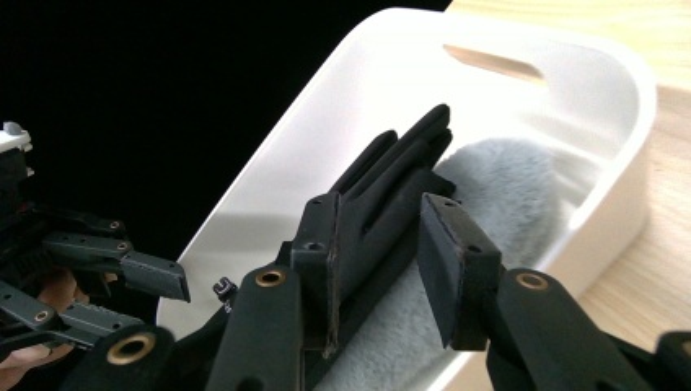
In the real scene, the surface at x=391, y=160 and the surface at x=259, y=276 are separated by 5.2 in, point to point.
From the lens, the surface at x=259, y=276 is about 2.8 in away.
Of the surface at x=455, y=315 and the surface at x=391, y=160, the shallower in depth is the surface at x=455, y=315.
